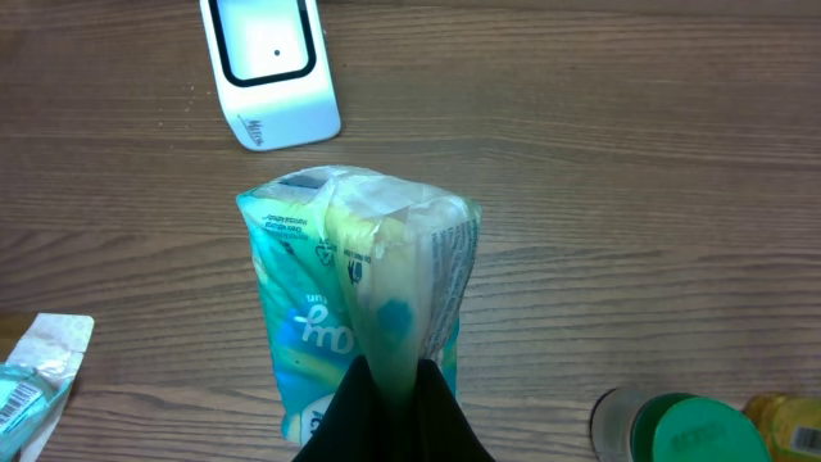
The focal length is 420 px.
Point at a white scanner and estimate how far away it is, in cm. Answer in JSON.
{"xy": [263, 32], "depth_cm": 32.0}
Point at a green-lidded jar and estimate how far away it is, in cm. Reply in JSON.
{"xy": [651, 427], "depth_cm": 23.6}
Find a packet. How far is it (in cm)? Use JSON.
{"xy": [326, 275], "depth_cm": 9.5}
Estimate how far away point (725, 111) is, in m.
0.386
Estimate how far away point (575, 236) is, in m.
0.350
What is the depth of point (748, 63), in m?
0.402
